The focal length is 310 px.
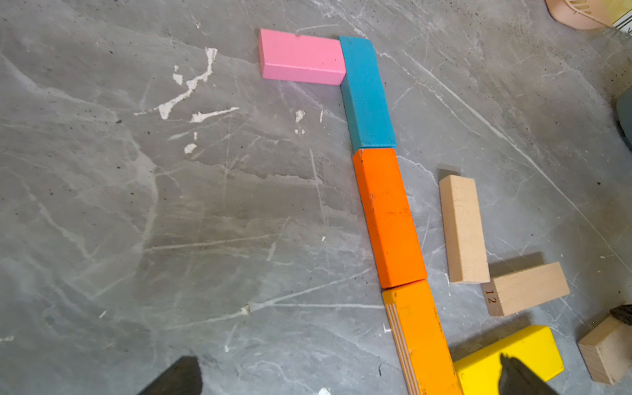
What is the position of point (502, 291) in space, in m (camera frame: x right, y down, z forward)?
(0.135, 0.063, 0.208)

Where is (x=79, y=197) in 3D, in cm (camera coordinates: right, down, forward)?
(-11.9, 0.0, 16.7)

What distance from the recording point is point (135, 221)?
171 mm

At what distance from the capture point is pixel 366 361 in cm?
18.0

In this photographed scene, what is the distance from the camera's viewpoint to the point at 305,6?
10.05 inches

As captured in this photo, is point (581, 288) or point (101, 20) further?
point (581, 288)

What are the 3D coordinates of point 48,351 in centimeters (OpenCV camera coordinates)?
(-11.6, 6.3, 14.5)

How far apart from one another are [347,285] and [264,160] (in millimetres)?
91

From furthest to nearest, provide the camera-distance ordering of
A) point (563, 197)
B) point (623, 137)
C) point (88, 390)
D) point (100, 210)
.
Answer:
point (623, 137), point (563, 197), point (100, 210), point (88, 390)

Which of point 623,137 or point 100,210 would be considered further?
point 623,137

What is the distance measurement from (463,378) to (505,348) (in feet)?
0.135

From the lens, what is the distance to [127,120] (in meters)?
0.187

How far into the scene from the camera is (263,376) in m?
0.164

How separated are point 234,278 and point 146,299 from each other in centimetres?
4.2

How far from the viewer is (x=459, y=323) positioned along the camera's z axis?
8.10 inches

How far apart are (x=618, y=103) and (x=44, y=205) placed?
1.839 feet

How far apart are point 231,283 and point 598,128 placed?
43.1 cm

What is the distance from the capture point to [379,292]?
196 millimetres

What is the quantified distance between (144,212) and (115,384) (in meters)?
0.077

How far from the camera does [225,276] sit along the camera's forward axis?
17.4 cm

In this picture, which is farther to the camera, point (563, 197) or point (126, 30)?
point (563, 197)

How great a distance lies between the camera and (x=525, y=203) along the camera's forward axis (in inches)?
10.27

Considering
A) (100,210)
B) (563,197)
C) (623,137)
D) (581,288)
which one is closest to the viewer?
(100,210)
